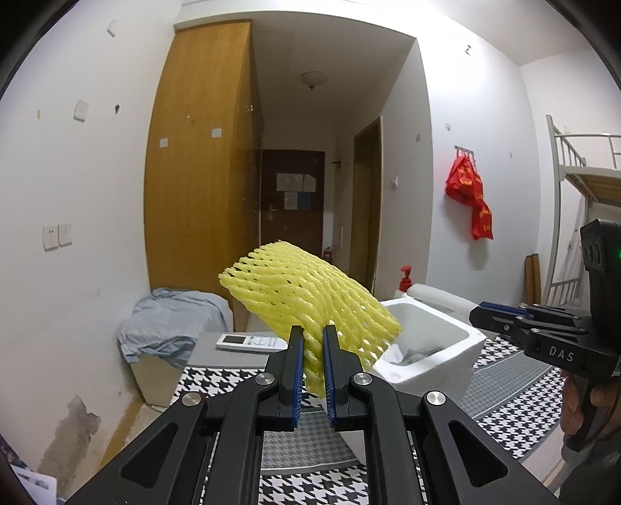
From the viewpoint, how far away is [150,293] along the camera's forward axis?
132.1cm

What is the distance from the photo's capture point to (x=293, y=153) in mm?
3618

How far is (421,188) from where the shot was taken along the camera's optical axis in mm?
1486

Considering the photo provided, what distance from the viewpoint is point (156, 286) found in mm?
1352

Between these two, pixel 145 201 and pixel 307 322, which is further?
pixel 145 201

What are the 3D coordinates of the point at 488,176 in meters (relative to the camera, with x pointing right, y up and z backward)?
(1.374, 0.732, -1.392)

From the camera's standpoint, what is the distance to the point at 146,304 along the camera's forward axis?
116.5 centimetres

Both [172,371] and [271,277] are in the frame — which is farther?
[172,371]

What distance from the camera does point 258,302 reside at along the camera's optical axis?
0.137m

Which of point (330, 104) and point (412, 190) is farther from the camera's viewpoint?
point (330, 104)

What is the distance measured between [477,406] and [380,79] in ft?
8.815

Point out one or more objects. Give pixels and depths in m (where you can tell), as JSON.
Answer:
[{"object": "roll", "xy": [439, 297], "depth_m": 0.205}, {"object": "white remote", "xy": [252, 342], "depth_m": 0.511}, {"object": "yellow foam net sleeve", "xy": [307, 299]}, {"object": "white foam box", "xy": [446, 352], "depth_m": 0.224}]

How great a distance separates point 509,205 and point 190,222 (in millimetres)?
2467

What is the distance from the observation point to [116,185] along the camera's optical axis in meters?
0.874

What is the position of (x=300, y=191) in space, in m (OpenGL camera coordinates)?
(-0.200, 1.304, -3.795)

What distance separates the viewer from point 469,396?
32.9cm

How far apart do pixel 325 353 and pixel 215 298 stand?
54.96 inches

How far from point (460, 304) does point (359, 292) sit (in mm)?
114
